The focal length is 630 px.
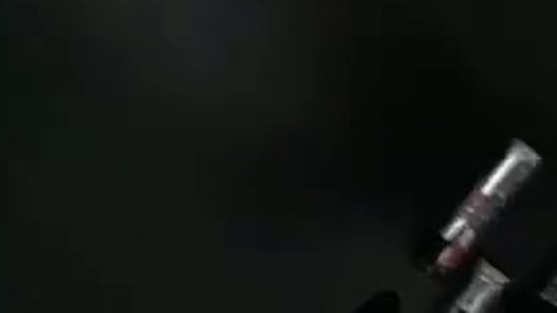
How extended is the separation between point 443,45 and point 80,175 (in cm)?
10.2

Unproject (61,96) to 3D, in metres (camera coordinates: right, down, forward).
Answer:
(-0.055, -0.015, 0.177)

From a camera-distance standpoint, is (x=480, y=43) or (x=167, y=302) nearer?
(x=480, y=43)

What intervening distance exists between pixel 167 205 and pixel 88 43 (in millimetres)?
46

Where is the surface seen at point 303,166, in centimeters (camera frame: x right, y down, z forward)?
(0.7, 0.3, 16.8)

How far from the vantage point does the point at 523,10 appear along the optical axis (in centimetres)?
15.1

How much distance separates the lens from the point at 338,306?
0.563ft

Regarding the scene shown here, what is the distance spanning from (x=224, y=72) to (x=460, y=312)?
8.7cm

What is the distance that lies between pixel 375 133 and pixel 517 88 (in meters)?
0.04

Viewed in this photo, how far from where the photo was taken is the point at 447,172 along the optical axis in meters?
0.16

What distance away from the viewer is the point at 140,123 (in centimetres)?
17.4

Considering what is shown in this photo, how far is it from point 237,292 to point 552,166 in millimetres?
91

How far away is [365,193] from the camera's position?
0.17m

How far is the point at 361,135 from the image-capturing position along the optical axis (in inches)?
6.44

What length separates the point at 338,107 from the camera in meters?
0.16

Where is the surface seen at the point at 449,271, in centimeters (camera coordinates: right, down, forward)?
(4.5, 3.0, 16.1)

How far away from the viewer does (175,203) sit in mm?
176

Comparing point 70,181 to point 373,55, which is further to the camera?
point 70,181

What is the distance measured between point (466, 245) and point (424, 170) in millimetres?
23

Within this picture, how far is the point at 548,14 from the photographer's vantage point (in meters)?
0.15

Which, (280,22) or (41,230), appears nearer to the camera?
(280,22)
